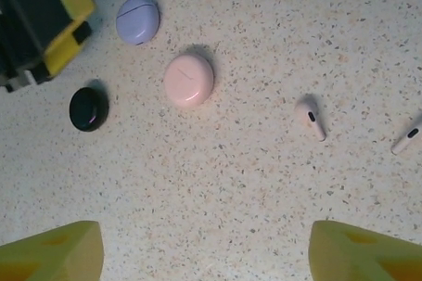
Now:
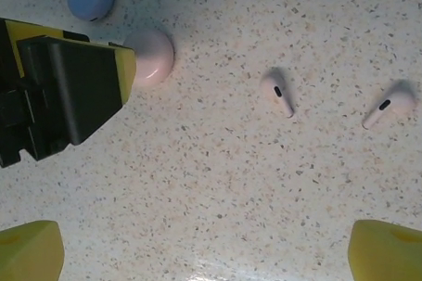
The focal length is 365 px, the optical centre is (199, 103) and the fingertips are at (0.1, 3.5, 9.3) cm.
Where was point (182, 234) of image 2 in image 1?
[216, 246]
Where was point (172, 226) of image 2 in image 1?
[207, 238]
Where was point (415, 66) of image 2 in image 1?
out of view
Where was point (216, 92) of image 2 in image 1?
[252, 114]
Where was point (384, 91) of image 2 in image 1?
[412, 120]
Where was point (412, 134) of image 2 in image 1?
out of view
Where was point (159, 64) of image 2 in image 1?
[199, 87]
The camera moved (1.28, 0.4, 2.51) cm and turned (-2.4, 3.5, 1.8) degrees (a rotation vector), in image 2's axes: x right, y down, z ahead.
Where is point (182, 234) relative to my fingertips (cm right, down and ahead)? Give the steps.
Match in image 1: (216, 246)
Lens distortion: small
Corrected for the turn = (216, 246) rotated by (2.4, -3.5, -1.8) degrees = (198, 228)
Disparity in x = 198 − 182 = 16 px
Pixels from centre = 198 − 199 = -1 px
Depth = (focal length × move right − pixels from centre × move ahead) / disparity = (365 × 1.28 − (-1) × 2.51) / 16 = (467.2 − (-2.51)) / 16 = 469.71 / 16 = 29.4 cm
Right of the camera = (x − centre x) × depth / focal length = (182 − 199) × 29.4 / 365 = -1.4 cm
Down from the camera = (y − centre y) × depth / focal length = (234 − 103) × 29.4 / 365 = 10.6 cm
Offset = (right, down, depth) − fingertips = (-1.4, 10.6, 29.4) − (0.1, 3.5, 9.3) = (-1.5, 7.1, 20.1) cm
Between the fingers? no
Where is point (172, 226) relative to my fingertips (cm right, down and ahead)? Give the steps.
Match in image 1: (207, 238)
Lens distortion: small
Corrected for the turn = (207, 238) rotated by (2.4, -3.5, -1.8) degrees = (189, 221)
Disparity in x = 189 − 172 = 17 px
Pixels from centre = 189 − 199 = -10 px
Depth = (focal length × move right − pixels from centre × move ahead) / disparity = (365 × 1.28 − (-10) × 2.51) / 17 = (467.2 − (-25.1)) / 17 = 492.3 / 17 = 29.0 cm
Right of the camera = (x − centre x) × depth / focal length = (172 − 199) × 29.0 / 365 = -2.1 cm
Down from the camera = (y − centre y) × depth / focal length = (226 − 103) × 29.0 / 365 = 9.8 cm
Offset = (right, down, depth) − fingertips = (-2.1, 9.8, 29.0) − (0.1, 3.5, 9.3) = (-2.2, 6.3, 19.7) cm
Between the fingers? no
